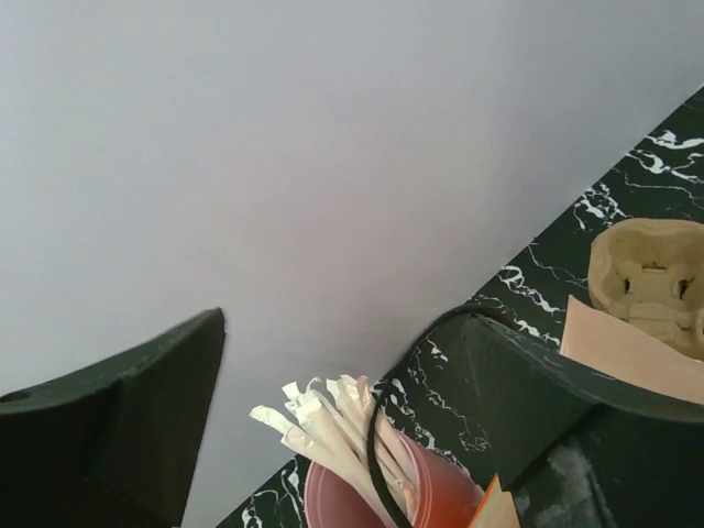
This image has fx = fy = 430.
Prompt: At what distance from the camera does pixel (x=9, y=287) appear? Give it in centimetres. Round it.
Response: 29 centimetres

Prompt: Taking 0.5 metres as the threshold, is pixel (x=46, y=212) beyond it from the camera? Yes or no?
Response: no

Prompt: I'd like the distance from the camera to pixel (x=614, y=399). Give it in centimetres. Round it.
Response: 8 centimetres

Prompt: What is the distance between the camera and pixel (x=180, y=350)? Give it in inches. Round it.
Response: 4 inches

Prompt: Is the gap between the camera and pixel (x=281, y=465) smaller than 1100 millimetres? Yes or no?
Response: yes

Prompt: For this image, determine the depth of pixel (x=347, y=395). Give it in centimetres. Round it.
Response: 31 centimetres

